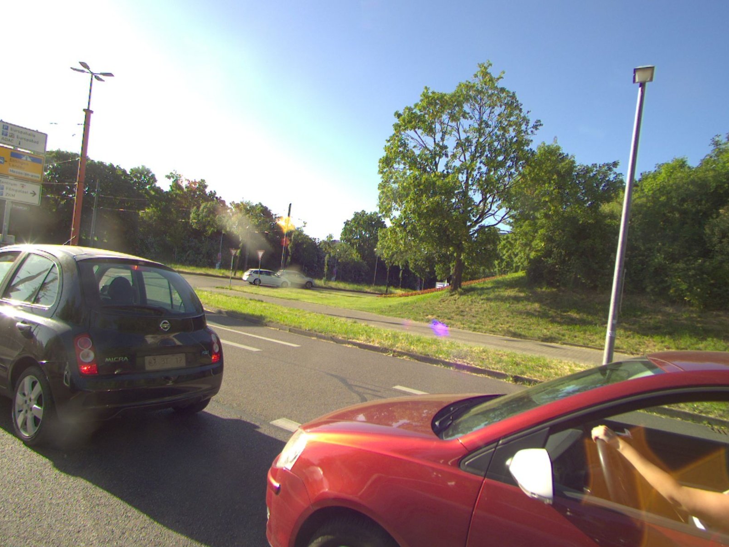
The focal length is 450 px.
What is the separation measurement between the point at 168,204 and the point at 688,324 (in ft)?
249

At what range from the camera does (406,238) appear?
20.9 meters

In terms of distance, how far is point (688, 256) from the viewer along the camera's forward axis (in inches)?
739

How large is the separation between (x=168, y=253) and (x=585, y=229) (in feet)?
215

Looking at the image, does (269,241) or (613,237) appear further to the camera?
(269,241)

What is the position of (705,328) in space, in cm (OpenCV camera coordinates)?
(1151, 182, 1575)

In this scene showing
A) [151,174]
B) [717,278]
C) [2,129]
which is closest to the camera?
[717,278]

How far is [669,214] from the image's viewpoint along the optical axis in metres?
21.3

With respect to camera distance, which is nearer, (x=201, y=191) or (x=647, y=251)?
(x=647, y=251)

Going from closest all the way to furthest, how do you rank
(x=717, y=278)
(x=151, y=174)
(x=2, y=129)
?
(x=717, y=278)
(x=2, y=129)
(x=151, y=174)

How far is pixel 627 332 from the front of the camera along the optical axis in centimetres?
1624

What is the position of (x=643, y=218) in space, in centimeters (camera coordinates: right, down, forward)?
(1182, -225, 1977)

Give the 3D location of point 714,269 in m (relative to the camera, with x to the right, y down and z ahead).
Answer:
(13.09, -0.14, 17.51)

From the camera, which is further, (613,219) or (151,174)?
(151,174)

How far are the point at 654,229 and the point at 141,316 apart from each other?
21448 millimetres

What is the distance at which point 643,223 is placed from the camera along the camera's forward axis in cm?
2000

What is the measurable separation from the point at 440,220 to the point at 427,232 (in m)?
1.35

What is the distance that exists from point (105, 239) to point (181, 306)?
254ft

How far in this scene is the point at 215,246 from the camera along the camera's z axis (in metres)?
74.7

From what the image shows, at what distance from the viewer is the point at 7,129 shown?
756 inches

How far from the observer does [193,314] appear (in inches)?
167

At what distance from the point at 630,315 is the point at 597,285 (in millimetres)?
3091

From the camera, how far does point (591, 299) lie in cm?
1952
